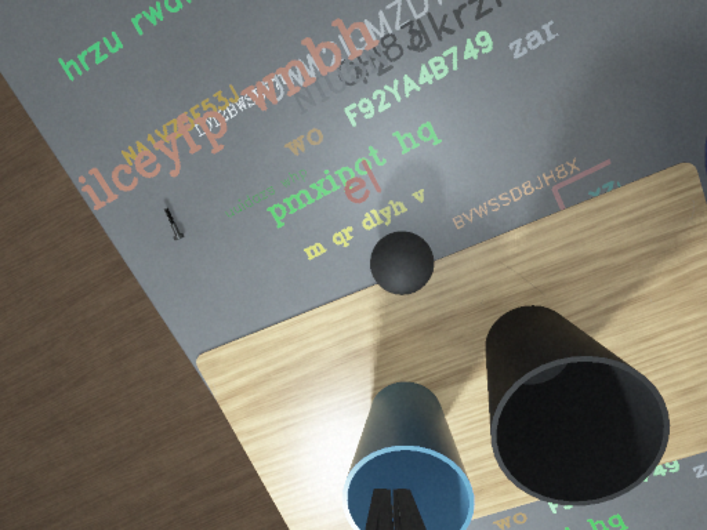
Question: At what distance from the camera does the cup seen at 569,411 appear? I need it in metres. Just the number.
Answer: 0.343

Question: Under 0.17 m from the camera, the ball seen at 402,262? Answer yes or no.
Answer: No.

